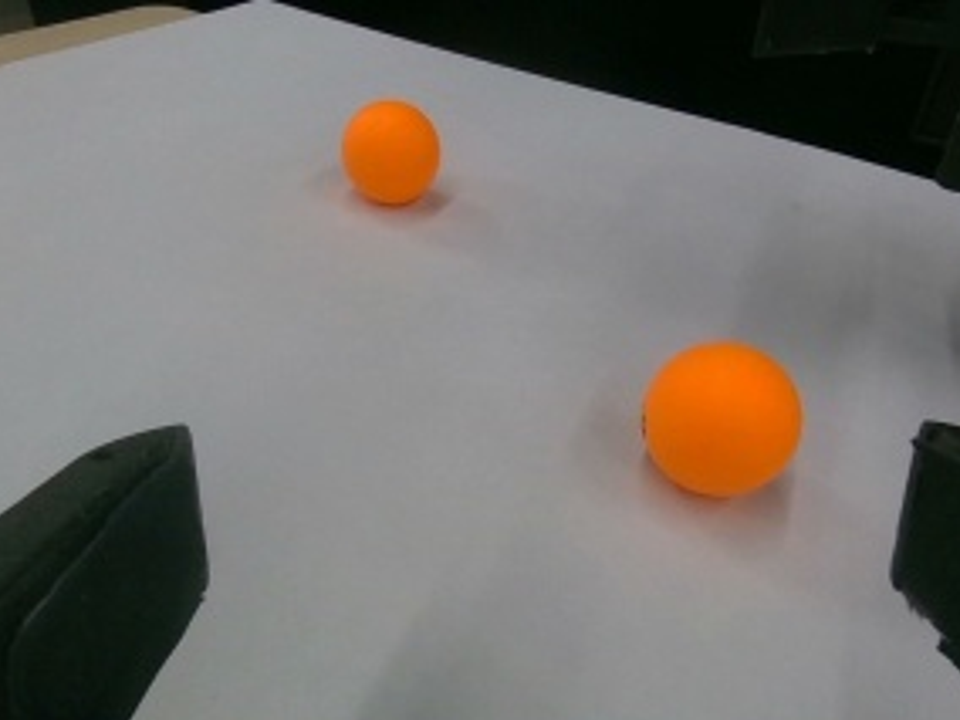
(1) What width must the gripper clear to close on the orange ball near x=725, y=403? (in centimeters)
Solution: Roughly 3.8 centimeters.
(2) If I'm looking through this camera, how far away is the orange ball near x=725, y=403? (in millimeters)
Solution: 177 millimeters from the camera.
